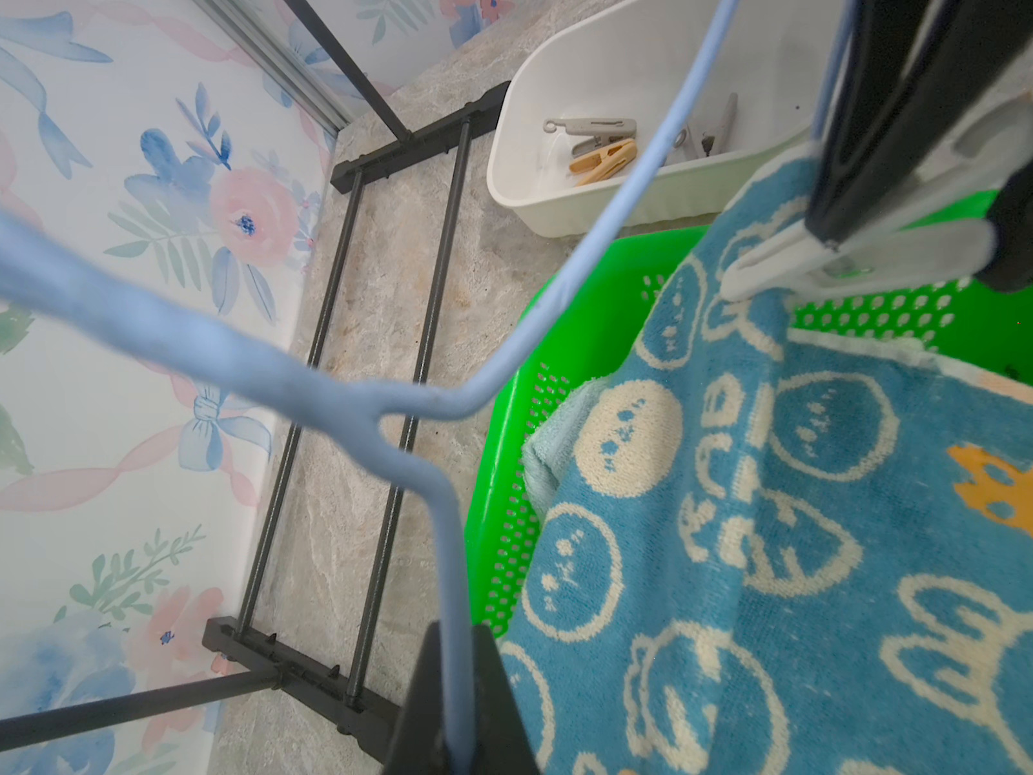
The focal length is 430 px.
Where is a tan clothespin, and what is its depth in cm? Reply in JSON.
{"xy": [602, 163], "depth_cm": 37.2}
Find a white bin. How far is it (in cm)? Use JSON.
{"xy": [611, 68], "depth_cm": 38.3}
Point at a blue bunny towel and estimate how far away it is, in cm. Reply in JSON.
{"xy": [809, 588], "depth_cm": 15.0}
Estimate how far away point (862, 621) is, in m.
0.143
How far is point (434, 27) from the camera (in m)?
0.624
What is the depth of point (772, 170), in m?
0.142
